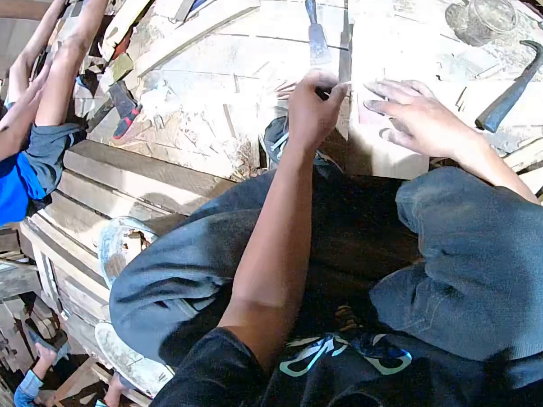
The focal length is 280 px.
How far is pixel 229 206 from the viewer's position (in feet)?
1.444

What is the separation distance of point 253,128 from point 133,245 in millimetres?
379

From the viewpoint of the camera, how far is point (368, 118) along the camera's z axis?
1.345 ft

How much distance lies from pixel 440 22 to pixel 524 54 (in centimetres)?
24.1

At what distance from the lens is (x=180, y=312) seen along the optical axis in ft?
0.979

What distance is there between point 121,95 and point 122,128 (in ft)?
0.329

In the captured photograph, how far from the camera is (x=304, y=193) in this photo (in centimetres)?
35.7

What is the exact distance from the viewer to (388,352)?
24.3 cm

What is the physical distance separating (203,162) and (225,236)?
379 mm

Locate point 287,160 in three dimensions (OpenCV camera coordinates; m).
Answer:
(0.021, -0.057, 0.361)

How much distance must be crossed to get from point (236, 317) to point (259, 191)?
0.204 meters

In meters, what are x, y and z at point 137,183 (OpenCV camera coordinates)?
(-0.343, -0.054, 0.645)

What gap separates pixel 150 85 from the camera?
0.692m

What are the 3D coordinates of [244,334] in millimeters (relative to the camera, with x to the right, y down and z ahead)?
(-33, 137, 269)

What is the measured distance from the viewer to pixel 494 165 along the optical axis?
0.269 meters

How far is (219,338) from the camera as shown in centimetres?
25.7

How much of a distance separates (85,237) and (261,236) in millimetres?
803

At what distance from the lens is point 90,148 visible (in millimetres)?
764
